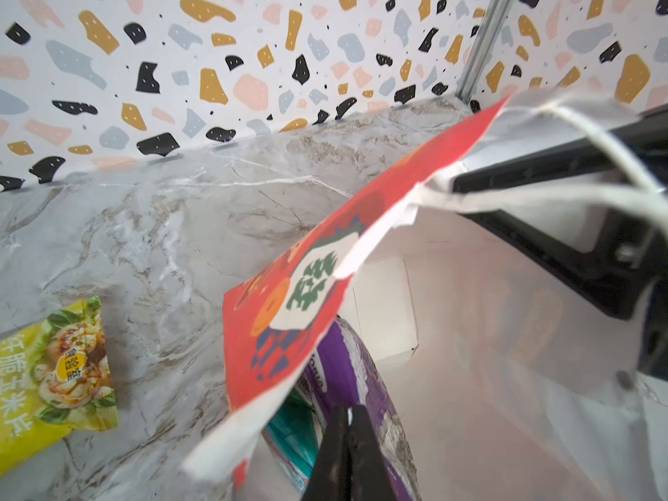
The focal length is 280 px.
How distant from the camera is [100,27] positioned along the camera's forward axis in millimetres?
377

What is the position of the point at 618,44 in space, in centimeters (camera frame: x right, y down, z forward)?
(44.9, -30.4, 42.9)

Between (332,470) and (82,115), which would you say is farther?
(82,115)

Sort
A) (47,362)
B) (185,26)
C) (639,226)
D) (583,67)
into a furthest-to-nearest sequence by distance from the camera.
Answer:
(583,67) > (185,26) > (47,362) > (639,226)

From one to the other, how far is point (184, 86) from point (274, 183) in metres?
0.186

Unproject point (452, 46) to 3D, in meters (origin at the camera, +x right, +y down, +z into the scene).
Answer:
(0.252, -0.401, 0.597)

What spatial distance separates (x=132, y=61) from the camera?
413 mm

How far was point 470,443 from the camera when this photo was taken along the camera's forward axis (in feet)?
0.946

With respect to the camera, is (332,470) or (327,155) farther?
(327,155)

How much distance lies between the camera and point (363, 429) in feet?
0.253

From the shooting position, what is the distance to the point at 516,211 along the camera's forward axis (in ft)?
0.412

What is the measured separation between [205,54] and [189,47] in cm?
2.0

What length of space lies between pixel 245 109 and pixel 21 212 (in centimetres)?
34.2

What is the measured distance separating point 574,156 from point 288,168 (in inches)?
17.30

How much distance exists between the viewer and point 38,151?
44.0 cm

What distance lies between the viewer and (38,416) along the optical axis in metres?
0.248

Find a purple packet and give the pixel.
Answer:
(345,368)

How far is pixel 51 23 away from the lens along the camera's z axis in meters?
0.359
